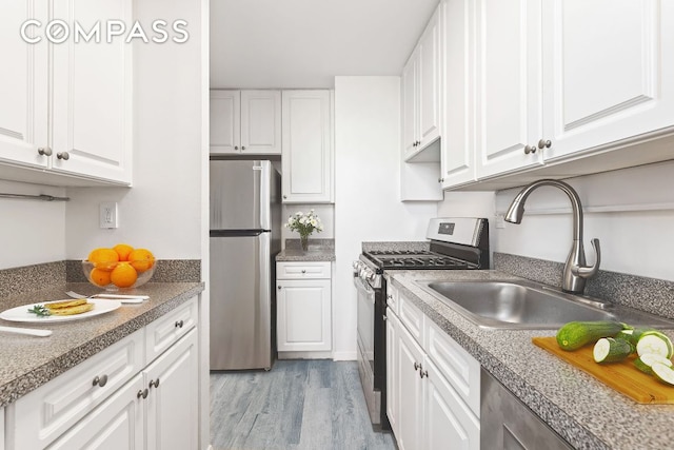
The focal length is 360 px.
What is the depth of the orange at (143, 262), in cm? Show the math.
Endpoints: (127, 260), (155, 260)
Physical span ≈ 11.3 cm
Span in pixels = 155 − 127 = 28 px
Distance from the camera = focal length × physical span / span in pixels = 360 × 11.3 / 28 = 145.3 cm
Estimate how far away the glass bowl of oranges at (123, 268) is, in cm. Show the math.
Endpoints: (82, 262), (156, 262)
Physical span ≈ 29.0 cm
Span in pixels = 156 − 82 = 74 px
Distance from the camera = focal length × physical span / span in pixels = 360 × 29.0 / 74 = 141.1 cm
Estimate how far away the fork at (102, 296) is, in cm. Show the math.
Endpoints: (66, 295), (148, 300)
Physical span ≈ 29.7 cm
Span in pixels = √((148 − 66)² + (300 − 295)²) = 82 px
Distance from the camera = focal length × physical span / span in pixels = 360 × 29.7 / 82 = 130.4 cm
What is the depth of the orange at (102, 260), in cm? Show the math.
Endpoints: (87, 258), (118, 258)
Physical span ≈ 12.3 cm
Span in pixels = 118 − 87 = 31 px
Distance from the camera = focal length × physical span / span in pixels = 360 × 12.3 / 31 = 142.8 cm
